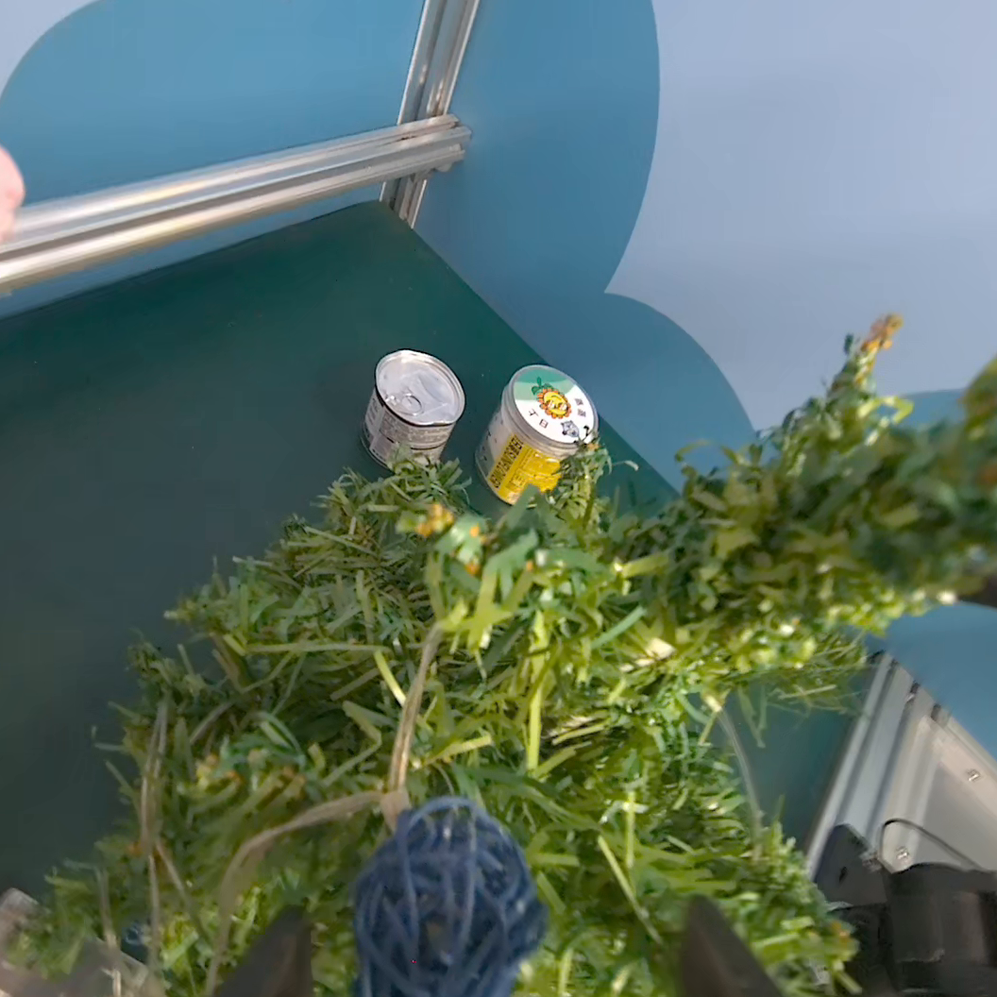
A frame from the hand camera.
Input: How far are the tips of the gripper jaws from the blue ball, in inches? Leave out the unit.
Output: 0.4
